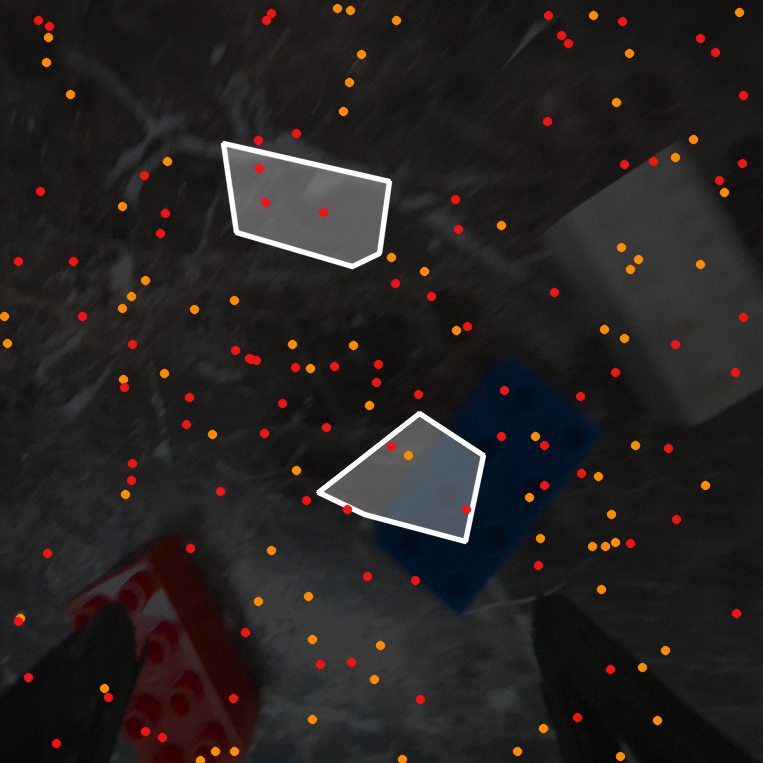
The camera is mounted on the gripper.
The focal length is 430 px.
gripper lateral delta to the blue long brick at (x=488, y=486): 4.2 cm to the right
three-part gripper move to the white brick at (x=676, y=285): 9.0 cm to the right; 5.8 cm up; 5.0 cm forward
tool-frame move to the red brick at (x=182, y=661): 4.6 cm to the left; 4.0 cm down; 1.6 cm forward
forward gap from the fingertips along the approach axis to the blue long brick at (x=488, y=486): 3.1 cm
